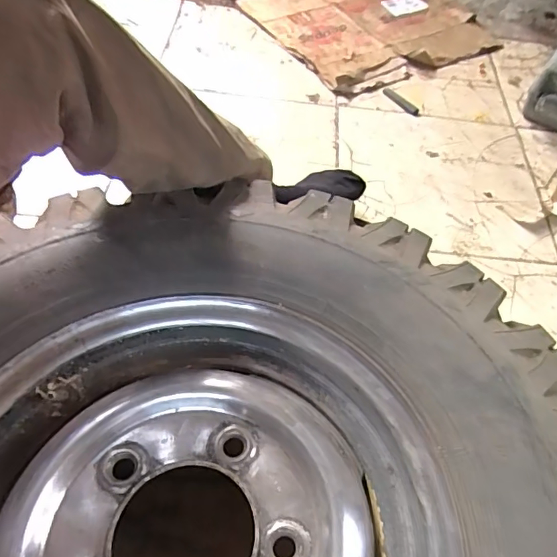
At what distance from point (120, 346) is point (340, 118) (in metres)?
0.686

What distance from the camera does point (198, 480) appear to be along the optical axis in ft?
1.914

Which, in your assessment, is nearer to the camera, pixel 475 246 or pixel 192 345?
pixel 192 345

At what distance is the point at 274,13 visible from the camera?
1172mm

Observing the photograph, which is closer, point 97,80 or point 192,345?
point 97,80

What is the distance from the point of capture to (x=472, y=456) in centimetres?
38.9

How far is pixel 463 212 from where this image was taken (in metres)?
0.828

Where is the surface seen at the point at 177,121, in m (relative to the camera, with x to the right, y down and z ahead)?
(-0.099, -0.155, 0.496)

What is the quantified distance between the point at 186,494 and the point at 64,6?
19.61 inches

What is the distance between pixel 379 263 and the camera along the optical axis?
48.6 cm

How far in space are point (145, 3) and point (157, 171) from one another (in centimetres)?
89.8

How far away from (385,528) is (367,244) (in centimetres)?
27.7

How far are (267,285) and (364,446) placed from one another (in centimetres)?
18.9

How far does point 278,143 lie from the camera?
937 millimetres

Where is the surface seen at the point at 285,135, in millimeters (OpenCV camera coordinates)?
(16, -276, 948)

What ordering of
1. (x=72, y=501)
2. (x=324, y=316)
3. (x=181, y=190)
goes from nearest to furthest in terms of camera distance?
(x=72, y=501) < (x=324, y=316) < (x=181, y=190)

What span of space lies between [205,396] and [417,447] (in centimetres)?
20.1

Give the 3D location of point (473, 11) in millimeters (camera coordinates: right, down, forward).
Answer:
(461, -627, 1136)

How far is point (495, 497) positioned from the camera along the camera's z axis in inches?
14.45

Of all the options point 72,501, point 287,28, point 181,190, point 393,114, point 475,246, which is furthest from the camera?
point 287,28

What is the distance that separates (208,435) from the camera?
0.448 m

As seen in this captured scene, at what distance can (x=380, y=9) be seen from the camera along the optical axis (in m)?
1.146

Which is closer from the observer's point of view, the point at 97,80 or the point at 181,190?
the point at 97,80
